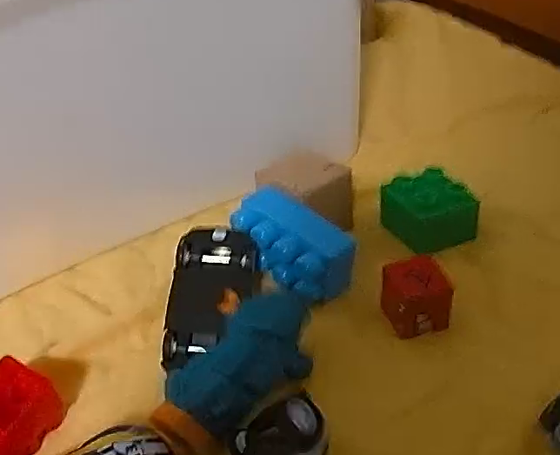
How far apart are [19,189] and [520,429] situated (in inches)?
8.15

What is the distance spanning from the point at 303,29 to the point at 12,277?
0.543ft

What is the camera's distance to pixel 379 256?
0.273 meters

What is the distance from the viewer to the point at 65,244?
274 millimetres

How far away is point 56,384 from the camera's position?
22.1 centimetres

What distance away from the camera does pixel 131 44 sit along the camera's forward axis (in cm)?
23.8

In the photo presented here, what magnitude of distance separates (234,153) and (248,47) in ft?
0.171

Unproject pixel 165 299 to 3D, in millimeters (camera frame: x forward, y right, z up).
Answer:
(258, -46, -29)

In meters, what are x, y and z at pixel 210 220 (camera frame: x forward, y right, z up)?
(0.300, -0.032, 0.003)

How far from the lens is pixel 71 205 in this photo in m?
0.265

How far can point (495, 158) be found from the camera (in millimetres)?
319

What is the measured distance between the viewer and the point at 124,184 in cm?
27.3

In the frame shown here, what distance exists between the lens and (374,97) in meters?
0.384

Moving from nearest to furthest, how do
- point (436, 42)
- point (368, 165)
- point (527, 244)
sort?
point (527, 244) → point (368, 165) → point (436, 42)

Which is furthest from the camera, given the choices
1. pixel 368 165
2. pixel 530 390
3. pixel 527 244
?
pixel 368 165

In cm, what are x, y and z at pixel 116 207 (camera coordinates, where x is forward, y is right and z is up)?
(27.8, -7.0, 1.0)

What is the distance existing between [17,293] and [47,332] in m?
0.034

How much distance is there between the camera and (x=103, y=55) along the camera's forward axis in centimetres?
23.4

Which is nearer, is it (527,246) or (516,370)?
(516,370)

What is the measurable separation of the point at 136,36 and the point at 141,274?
0.102 m

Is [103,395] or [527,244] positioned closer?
[103,395]

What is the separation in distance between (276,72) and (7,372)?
6.56 inches

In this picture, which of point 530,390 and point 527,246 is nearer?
point 530,390
